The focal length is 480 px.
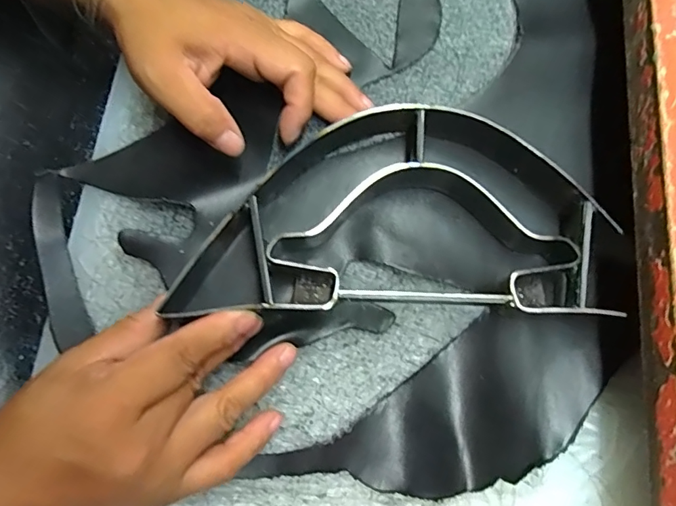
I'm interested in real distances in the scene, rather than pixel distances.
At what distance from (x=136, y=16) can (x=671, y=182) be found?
0.286 metres

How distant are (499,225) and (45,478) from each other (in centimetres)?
26.3

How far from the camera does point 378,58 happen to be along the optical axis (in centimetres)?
32.3

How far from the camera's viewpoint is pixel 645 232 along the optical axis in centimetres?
23.9

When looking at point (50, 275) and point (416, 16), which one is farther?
point (416, 16)

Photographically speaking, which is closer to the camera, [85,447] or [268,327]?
[85,447]

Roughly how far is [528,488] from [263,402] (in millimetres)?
152

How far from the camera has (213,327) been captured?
235mm

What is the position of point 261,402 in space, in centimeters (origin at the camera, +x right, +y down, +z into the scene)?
(-4.3, 8.4, 26.8)

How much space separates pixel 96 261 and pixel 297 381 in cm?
13.9

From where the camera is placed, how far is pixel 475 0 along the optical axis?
337 mm

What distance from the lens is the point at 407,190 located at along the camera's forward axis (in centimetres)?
29.8

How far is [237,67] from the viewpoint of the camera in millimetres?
263

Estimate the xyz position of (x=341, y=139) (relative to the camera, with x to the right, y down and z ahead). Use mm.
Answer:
(2, -71, 299)

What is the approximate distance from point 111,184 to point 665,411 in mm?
316

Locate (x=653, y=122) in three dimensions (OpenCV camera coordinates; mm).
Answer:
(161, -67, 245)

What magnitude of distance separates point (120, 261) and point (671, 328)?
0.290m

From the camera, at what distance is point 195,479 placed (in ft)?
0.760

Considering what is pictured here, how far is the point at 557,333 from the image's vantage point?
27.7 cm

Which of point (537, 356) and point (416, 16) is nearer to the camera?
point (537, 356)

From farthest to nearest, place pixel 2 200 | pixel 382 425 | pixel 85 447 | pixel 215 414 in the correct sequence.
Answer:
pixel 2 200, pixel 382 425, pixel 215 414, pixel 85 447

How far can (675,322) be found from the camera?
0.215 m

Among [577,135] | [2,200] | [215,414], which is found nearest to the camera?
[215,414]
